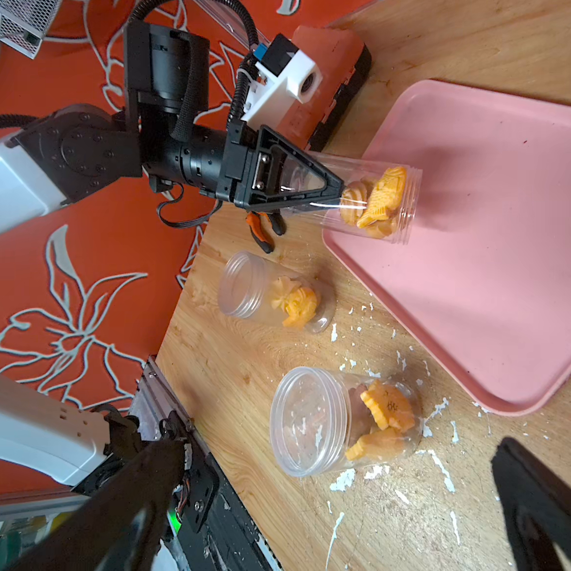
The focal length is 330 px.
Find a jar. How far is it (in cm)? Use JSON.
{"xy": [264, 293], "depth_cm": 33.1}
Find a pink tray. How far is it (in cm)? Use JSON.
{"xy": [566, 196], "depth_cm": 26.2}
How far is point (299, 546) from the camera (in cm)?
34.0
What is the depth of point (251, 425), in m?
0.447
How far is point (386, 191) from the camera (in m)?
0.291
